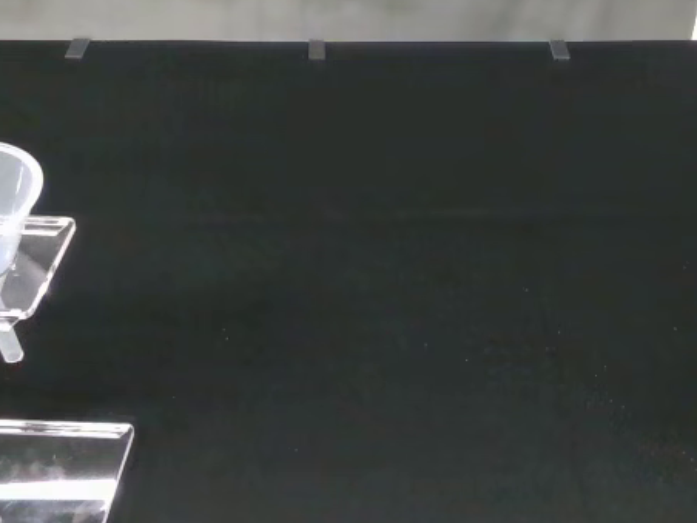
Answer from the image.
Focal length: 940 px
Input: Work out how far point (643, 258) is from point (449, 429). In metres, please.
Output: 0.250 m
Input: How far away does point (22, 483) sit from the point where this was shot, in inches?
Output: 23.6 in
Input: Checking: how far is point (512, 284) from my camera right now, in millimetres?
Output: 743 mm
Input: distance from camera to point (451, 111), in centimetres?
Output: 94.0 cm
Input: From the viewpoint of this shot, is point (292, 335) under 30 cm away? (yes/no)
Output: no
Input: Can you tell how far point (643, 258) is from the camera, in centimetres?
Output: 76.7 cm
